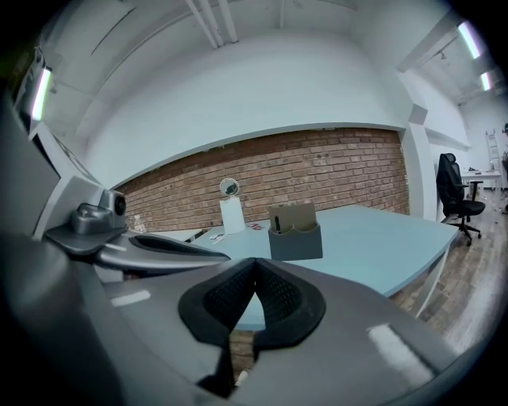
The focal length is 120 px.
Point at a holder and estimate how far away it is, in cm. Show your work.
Pixel: (295, 233)
Opposite edges: (268, 234), (320, 230)
Apparent span = sqrt((320 - 268)^2 + (234 - 230)^2) = 52 px
Physical span: about 15.6 cm
Depth = focal length * physical span / apparent span = 120 * 15.6 / 52 = 36.0 cm
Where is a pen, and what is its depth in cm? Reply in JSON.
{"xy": [277, 224], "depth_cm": 35.1}
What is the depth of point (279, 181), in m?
0.91
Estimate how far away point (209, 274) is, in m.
0.07
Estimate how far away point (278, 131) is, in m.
0.81
